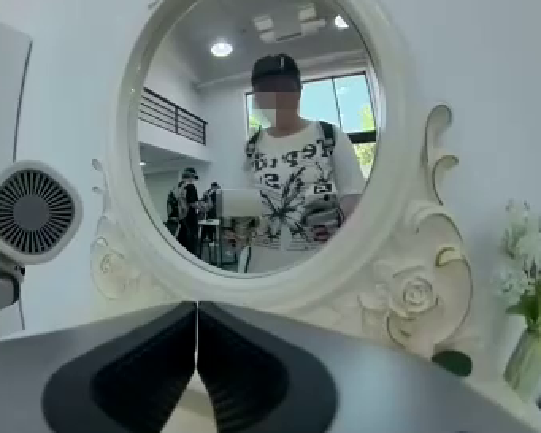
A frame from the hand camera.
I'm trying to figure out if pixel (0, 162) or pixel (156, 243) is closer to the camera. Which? Pixel (156, 243) is closer.
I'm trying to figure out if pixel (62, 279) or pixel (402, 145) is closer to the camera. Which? Pixel (402, 145) is closer.
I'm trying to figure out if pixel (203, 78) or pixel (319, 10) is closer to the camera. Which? Pixel (319, 10) is closer.
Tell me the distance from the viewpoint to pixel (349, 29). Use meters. Approximately 0.318 m.
